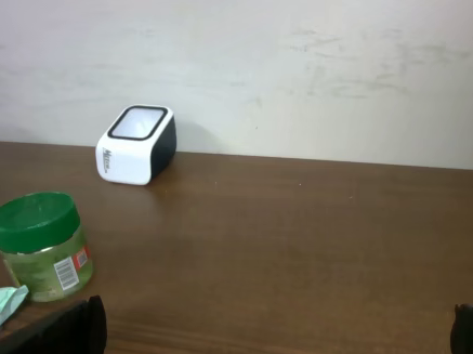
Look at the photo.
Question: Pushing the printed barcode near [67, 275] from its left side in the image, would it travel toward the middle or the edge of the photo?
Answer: the middle

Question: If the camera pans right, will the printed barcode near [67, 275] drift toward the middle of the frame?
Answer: no

